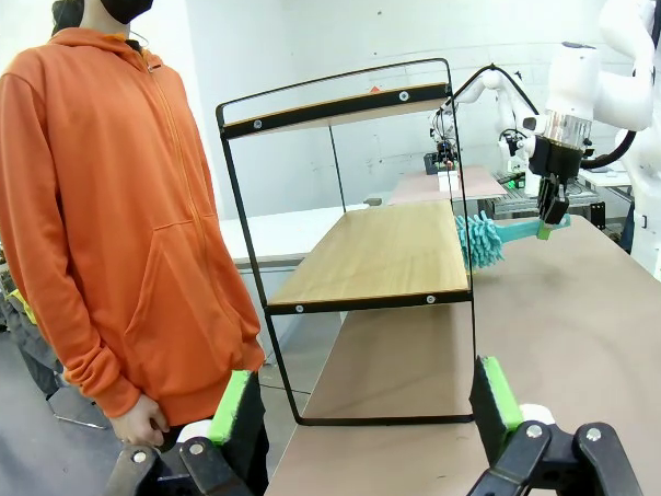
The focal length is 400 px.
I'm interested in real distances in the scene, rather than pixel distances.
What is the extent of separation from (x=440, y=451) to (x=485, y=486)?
331 millimetres

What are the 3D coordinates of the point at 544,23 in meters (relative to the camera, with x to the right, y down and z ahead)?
(1.906, -2.020, 2.786)

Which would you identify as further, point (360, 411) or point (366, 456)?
point (360, 411)

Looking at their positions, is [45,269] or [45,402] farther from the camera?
[45,402]

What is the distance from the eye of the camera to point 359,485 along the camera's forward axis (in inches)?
13.08

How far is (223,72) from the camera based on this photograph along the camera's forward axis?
2.10 m

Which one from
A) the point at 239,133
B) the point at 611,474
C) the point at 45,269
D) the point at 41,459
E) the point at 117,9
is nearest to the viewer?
the point at 611,474

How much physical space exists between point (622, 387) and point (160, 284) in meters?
0.63

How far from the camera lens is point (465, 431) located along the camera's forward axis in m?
0.37

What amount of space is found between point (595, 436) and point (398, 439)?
34.4cm

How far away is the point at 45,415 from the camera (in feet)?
6.31

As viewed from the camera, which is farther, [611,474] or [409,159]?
[409,159]

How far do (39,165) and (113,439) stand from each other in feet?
6.17

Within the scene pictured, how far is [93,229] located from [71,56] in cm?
26.2

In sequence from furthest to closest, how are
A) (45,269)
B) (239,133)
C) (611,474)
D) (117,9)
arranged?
(117,9)
(45,269)
(239,133)
(611,474)

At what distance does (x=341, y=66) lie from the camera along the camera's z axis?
10.944ft

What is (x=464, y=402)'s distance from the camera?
419 mm

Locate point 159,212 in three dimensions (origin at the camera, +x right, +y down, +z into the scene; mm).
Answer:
(-253, -52, 549)

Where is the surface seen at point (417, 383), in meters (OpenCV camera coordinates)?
(0.109, 0.170, 0.471)

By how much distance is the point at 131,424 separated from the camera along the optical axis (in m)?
0.50

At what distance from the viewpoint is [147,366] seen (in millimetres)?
541

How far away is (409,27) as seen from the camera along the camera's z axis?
122.46 inches

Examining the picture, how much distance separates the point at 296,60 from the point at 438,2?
141.4 cm
